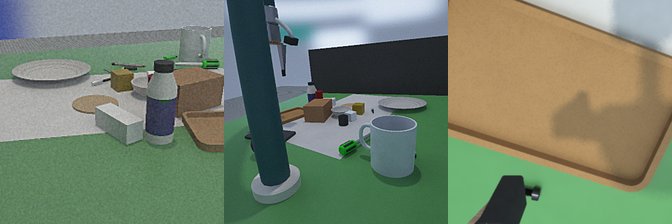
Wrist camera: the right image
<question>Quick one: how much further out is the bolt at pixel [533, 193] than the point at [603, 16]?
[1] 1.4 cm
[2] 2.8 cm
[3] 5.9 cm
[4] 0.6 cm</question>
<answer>3</answer>
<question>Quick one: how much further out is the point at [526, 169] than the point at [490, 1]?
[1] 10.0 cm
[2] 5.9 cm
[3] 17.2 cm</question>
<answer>2</answer>
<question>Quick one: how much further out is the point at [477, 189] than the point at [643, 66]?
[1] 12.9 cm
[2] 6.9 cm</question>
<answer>2</answer>
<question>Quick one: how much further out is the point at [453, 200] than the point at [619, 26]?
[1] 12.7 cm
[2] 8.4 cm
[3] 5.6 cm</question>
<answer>2</answer>
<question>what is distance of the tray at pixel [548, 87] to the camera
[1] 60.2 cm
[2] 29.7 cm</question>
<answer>2</answer>
